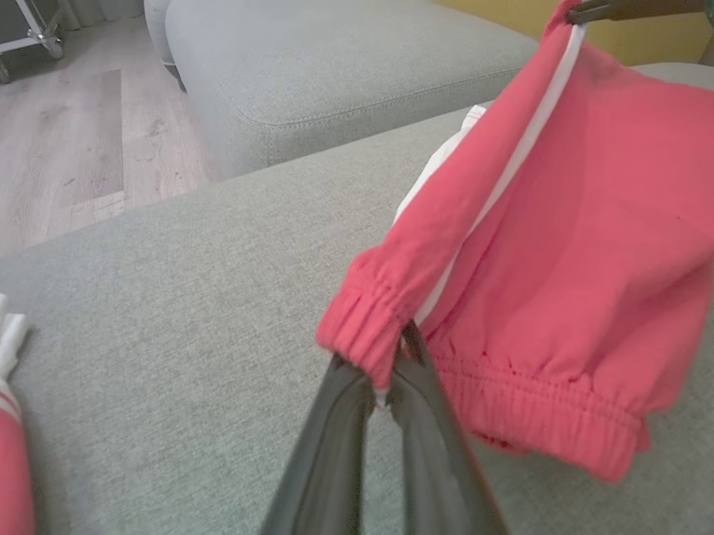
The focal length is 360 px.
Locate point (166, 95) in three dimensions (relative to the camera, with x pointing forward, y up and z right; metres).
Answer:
(1.505, 0.687, -0.758)

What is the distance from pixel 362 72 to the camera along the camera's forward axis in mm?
514

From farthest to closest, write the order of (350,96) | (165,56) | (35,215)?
(165,56) → (35,215) → (350,96)

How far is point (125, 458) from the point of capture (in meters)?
0.14

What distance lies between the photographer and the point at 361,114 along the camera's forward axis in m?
0.49

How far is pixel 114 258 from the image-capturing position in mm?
240

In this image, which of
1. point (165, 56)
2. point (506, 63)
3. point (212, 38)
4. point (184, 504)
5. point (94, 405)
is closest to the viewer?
point (184, 504)

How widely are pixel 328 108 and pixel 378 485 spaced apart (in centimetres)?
45.5

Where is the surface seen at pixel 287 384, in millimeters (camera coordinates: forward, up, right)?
(156, -51, -30)

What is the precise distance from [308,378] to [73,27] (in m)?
3.52

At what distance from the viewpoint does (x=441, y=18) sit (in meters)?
0.68

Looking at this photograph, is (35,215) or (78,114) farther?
(78,114)

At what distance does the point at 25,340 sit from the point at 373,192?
0.22 metres

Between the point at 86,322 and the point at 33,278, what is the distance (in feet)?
0.27

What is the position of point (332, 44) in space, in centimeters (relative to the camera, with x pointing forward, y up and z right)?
(57.3, 34.5, -3.7)

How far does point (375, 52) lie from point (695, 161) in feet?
1.60

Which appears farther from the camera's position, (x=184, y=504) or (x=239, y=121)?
(x=239, y=121)

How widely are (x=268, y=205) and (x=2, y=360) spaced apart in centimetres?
16.5

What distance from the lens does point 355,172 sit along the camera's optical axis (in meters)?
0.29

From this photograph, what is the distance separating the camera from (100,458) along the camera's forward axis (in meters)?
0.14

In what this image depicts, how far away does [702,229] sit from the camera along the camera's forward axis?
0.14 m

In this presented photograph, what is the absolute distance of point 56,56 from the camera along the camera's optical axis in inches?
78.01

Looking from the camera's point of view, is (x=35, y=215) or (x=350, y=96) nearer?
(x=350, y=96)
